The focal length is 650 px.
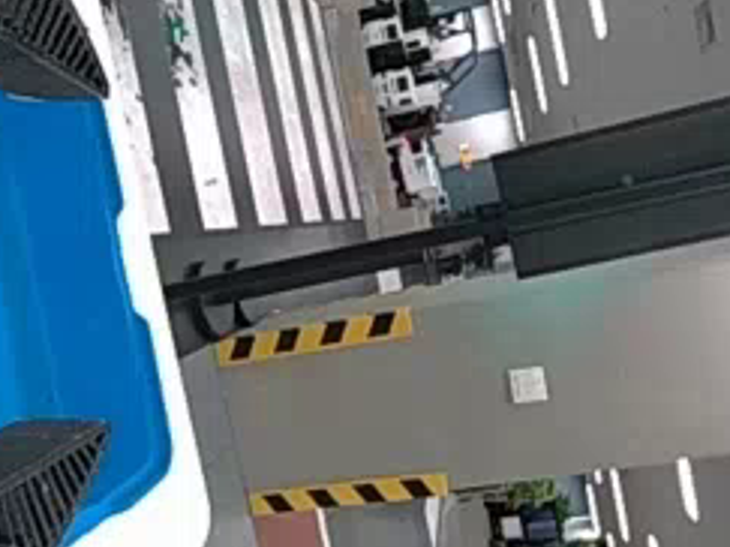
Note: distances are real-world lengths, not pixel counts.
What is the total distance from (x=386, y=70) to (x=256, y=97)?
231.08 inches

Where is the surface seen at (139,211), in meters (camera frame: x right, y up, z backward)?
(-0.237, 0.065, -0.673)

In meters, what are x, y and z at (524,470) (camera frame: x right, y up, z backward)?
(0.582, -0.724, -2.445)

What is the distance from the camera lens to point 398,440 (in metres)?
2.514

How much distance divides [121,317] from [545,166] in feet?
4.640

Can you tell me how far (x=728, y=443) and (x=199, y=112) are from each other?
247.4cm

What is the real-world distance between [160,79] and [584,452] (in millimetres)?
2156

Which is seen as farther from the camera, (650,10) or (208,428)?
(650,10)

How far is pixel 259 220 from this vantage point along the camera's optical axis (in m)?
3.472

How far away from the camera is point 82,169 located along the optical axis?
476mm

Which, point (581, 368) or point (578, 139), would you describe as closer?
point (578, 139)

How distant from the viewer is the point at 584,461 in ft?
7.899

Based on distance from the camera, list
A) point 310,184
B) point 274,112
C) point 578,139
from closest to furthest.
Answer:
point 578,139, point 274,112, point 310,184

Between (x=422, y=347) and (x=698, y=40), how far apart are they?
10.222 ft

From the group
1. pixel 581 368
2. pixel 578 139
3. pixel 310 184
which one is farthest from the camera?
pixel 310 184

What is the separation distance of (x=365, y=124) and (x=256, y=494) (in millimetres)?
5530

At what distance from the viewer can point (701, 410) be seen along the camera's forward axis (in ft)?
7.634

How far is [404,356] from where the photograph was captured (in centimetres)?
248.7

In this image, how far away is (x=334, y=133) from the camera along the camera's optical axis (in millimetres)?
6086

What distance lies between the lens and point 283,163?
13.575 feet

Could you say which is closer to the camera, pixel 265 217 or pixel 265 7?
pixel 265 217

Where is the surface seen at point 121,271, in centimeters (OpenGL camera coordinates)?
(-18.5, 0.1, -48.7)

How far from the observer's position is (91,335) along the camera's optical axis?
0.480m
